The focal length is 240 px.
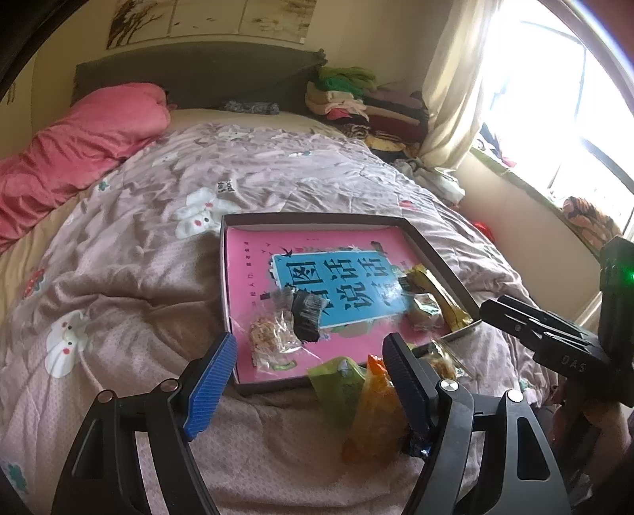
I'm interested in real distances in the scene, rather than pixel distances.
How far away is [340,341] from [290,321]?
62 millimetres

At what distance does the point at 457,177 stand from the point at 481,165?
24.0 cm

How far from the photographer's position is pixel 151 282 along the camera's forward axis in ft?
0.679

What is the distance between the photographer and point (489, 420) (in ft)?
0.174

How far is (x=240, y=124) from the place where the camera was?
0.800 meters

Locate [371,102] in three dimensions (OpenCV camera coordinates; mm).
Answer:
(445, -1265, 1478)

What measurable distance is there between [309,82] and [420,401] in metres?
2.179

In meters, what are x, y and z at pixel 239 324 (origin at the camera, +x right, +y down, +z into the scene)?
(-0.070, 0.051, 0.224)

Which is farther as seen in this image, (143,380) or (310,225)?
(310,225)

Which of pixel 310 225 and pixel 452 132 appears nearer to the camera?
pixel 310 225

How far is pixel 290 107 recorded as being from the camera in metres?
1.638

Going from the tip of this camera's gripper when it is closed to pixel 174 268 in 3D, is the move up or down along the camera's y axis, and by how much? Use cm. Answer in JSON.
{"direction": "up", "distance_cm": 3.7}

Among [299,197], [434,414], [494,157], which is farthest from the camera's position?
[494,157]

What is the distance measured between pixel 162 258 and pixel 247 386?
16.8cm

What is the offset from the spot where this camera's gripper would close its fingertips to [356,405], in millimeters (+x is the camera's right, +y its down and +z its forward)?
(36, 74, 44)

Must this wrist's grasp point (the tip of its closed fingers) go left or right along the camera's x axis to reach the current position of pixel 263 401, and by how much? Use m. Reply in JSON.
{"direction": "left", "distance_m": 0.038}

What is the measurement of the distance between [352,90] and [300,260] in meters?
1.741

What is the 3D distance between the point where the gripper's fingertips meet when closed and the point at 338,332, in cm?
11.8

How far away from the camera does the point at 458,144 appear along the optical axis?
134.4cm

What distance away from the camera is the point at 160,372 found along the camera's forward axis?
0.507ft

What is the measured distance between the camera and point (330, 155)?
75.5 centimetres

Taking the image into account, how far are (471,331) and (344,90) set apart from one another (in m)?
1.802

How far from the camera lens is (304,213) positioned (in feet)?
1.130

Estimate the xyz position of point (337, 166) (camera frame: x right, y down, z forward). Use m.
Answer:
(0.078, -0.314, 0.684)

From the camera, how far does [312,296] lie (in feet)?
0.795

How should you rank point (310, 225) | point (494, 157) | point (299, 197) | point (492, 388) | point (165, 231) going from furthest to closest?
point (494, 157), point (299, 197), point (310, 225), point (165, 231), point (492, 388)
